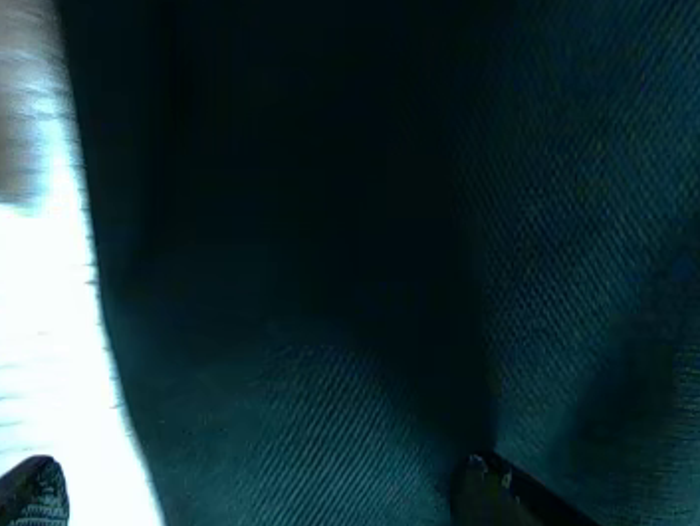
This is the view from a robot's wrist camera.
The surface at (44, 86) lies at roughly 102 mm from the camera.
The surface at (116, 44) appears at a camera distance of 102 mm.
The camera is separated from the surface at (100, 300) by 127 mm.
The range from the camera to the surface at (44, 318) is 125 mm.
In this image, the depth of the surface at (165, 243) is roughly 116 mm.
